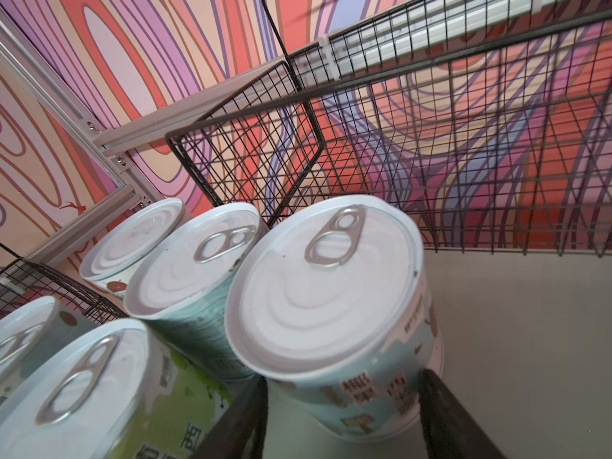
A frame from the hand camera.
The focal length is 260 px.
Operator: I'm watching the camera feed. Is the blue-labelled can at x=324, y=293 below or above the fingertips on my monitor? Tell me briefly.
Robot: In the photo, the blue-labelled can at x=324, y=293 is above the fingertips.
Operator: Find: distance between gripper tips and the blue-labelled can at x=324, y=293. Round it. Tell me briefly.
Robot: Right now, the blue-labelled can at x=324, y=293 is 3 cm from the gripper tips.
